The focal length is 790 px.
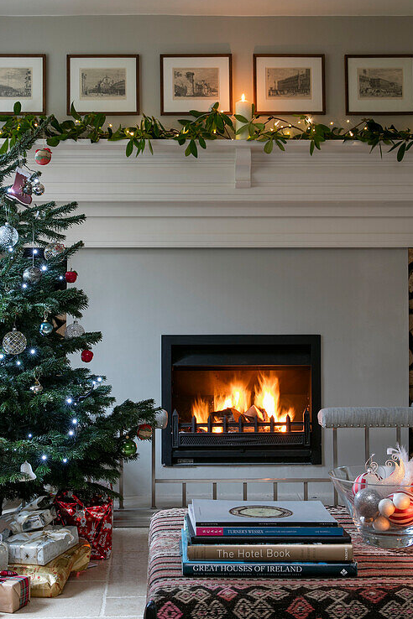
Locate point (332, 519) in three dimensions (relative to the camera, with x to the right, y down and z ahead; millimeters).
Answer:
(263, 439, 1676)

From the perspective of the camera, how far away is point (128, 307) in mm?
4415

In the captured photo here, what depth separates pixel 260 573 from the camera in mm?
1568

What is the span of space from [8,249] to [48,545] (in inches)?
45.2

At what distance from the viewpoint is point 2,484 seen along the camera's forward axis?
285 centimetres

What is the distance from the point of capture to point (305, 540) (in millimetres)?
1599

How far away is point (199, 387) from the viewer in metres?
4.57

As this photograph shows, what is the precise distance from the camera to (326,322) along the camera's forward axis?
4479mm

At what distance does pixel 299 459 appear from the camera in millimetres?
4464

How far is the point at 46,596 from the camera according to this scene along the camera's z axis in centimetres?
280

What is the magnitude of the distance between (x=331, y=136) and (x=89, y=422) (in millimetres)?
2042

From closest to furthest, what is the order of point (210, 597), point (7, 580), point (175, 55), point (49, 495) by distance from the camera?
point (210, 597), point (7, 580), point (49, 495), point (175, 55)

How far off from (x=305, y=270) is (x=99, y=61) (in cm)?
161

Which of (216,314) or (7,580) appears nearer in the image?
(7,580)

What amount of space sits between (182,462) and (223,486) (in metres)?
0.26

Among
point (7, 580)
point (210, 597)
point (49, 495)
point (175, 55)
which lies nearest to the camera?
point (210, 597)

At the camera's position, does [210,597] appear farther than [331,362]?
No

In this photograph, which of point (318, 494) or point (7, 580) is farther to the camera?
point (318, 494)

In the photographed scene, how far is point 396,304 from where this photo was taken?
14.8 ft

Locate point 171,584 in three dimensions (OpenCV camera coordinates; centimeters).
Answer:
(-7, 53, 153)

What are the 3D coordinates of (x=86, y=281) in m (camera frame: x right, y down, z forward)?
(-0.67, -0.16, 4.41)

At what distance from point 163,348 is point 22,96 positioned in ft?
5.18

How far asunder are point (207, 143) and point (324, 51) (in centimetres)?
86
